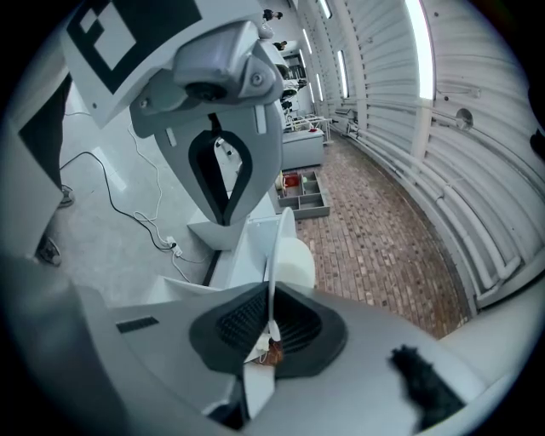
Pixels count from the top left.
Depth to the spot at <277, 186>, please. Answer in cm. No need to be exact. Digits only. 158
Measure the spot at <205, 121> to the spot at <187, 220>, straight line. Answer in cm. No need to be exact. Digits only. 123
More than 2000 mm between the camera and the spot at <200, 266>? No
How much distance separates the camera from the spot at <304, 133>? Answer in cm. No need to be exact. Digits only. 194
